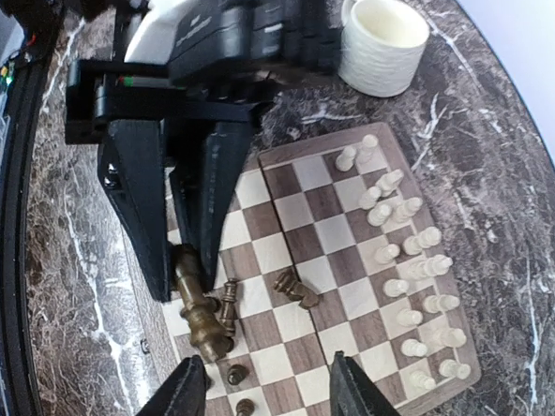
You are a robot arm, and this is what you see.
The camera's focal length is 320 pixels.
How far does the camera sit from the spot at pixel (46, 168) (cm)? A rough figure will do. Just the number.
32
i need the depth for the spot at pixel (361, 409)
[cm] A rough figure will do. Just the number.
7
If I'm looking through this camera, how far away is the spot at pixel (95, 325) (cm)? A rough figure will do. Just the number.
27
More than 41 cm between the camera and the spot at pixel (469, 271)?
No.
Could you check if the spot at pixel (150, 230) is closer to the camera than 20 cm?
Yes.
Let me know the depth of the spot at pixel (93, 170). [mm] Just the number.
323
